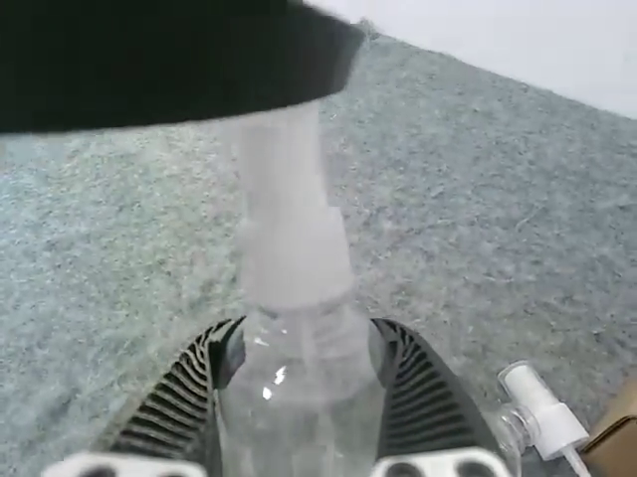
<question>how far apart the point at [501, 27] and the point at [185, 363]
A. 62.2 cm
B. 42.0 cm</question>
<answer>B</answer>
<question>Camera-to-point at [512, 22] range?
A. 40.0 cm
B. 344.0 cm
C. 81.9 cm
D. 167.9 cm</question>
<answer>A</answer>
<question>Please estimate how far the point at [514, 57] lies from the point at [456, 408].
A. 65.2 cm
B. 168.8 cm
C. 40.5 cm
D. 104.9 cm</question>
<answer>C</answer>
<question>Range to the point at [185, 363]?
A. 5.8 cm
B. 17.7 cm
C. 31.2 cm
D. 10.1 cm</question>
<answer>D</answer>
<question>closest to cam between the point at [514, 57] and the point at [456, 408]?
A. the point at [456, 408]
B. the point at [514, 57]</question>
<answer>A</answer>
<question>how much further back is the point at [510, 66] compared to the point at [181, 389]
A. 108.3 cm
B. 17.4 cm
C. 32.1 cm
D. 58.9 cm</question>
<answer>C</answer>
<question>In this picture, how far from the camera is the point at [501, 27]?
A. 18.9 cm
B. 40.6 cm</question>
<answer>B</answer>
